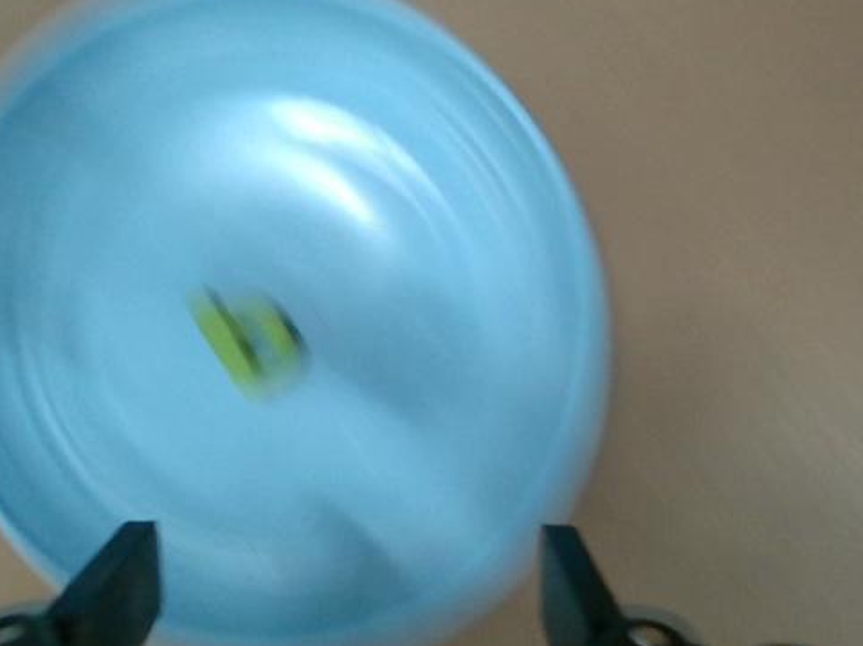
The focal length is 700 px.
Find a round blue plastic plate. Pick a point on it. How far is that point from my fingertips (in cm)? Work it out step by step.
Where the fingertips would meet: at (349, 568), depth ~ 16.4 cm
Round blue plastic plate: at (83, 225), depth ~ 21.6 cm
Ahead = object depth - fingertip depth = 21.6 - 16.4 = 5.2 cm
Right of the fingertips ~ -8.6 cm
Down from the fingertips ~ -8.7 cm
Straight-line distance = sqrt(ahead**2 + right**2 + down**2) = sqrt(5.2**2 + (-8.6)**2 + (-8.7)**2) = 13.3 cm
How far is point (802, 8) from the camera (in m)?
0.192
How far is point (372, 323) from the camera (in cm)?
21.1
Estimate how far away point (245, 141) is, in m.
0.209
